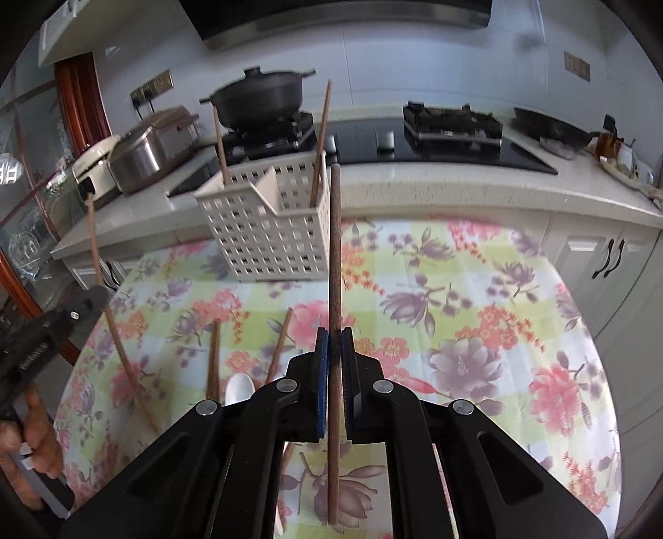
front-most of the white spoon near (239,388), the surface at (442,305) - the white spoon near (239,388)
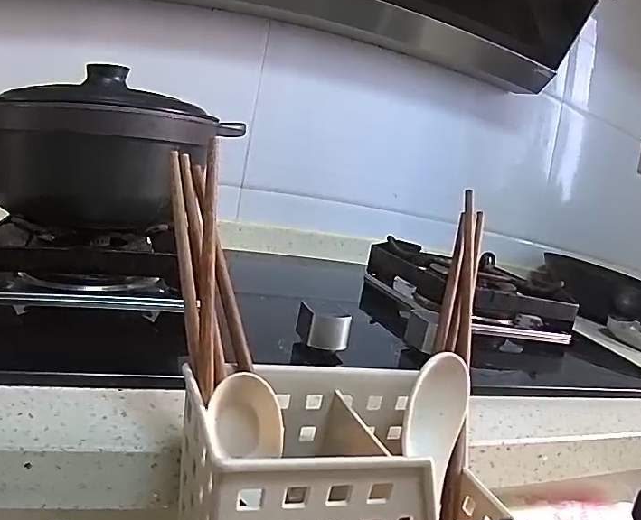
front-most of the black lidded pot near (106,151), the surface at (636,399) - the black lidded pot near (106,151)
